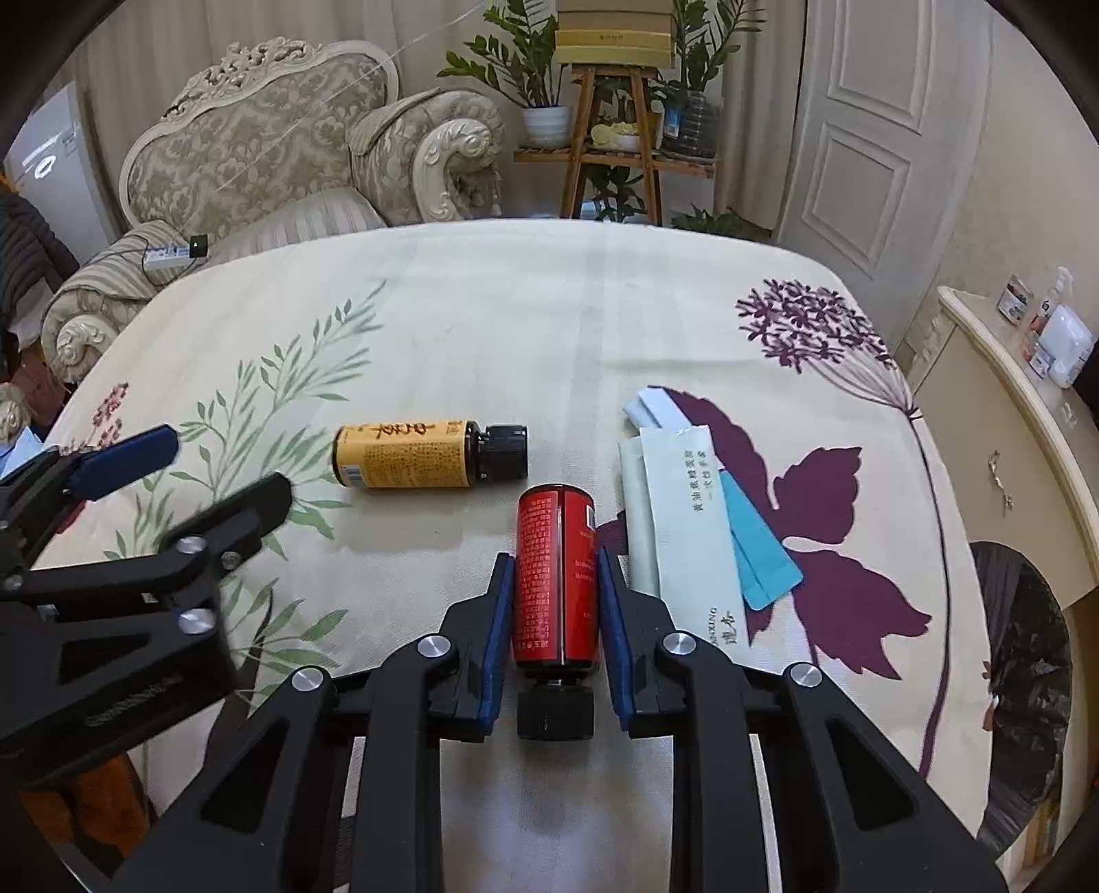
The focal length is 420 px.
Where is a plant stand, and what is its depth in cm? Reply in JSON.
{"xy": [652, 161], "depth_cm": 92.0}
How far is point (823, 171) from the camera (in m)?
1.197
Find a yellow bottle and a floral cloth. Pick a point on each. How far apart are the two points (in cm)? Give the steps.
Yellow bottle: pixel (406, 455), depth ≈ 13.8 cm
Floral cloth: pixel (523, 330), depth ≈ 20.8 cm
Gap across the image ≈ 7.3 cm
Depth gap = 20.8 - 13.8 = 7.0 cm
Distance = sqrt(gap across the image^2 + depth gap^2) = sqrt(7.3^2 + 7.0^2) = 10.1 cm
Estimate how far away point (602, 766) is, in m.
0.096
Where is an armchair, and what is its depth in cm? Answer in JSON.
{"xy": [275, 159], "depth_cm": 88.8}
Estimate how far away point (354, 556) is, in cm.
13.7
